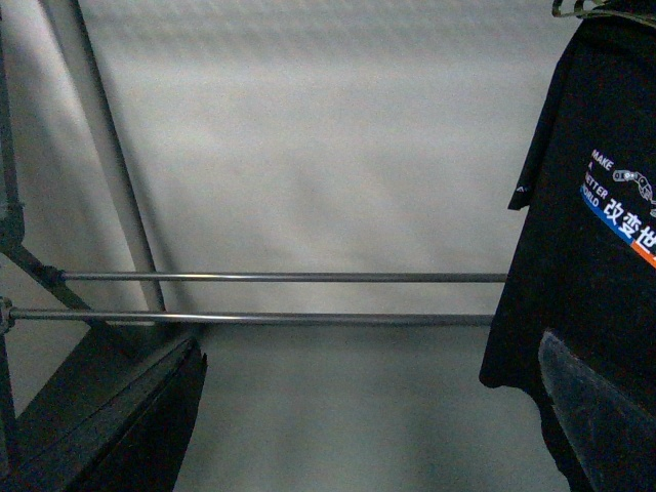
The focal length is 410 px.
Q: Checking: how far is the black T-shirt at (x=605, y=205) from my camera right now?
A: 63.6 centimeters
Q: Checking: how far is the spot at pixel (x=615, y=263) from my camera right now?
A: 65.2 centimeters
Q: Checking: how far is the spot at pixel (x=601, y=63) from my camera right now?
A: 59.7 centimeters
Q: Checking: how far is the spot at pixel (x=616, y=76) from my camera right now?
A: 57.9 centimeters
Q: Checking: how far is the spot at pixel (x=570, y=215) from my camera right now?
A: 72.3 centimeters
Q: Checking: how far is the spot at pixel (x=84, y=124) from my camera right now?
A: 115.1 centimeters
